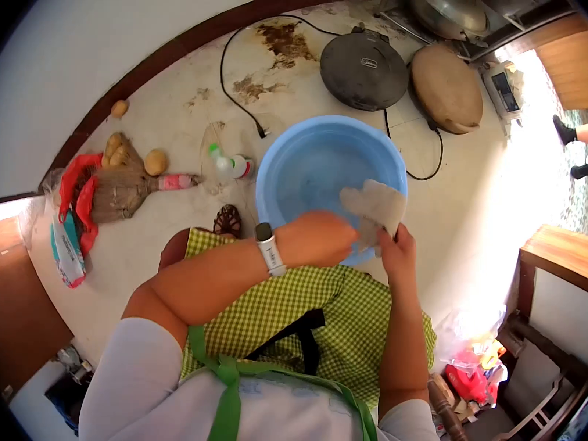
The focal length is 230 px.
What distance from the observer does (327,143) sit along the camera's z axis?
1.998 ft

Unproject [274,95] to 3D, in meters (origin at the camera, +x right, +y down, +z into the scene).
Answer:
(-0.066, -0.406, 0.656)

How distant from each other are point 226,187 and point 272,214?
227 millimetres

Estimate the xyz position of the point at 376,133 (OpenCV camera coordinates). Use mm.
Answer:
(195, -209, 489)

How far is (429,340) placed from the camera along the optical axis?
0.33m

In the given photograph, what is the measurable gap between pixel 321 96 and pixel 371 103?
16.6 cm

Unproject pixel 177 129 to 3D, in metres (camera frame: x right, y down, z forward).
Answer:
(-0.415, -0.322, 0.683)

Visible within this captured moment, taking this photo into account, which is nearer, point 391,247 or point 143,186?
point 391,247

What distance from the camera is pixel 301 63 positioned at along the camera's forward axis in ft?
2.08

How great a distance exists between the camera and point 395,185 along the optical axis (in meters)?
0.56

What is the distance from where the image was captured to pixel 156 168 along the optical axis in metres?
0.65

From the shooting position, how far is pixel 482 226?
0.68m

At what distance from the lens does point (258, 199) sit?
554 mm

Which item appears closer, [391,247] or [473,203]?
[391,247]

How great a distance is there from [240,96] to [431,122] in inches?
25.32

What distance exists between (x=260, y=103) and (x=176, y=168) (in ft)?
1.19

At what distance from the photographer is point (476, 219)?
2.239 feet

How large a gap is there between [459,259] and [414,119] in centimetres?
58.2

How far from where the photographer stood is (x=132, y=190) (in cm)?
67.7

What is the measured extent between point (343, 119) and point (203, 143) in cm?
47.1
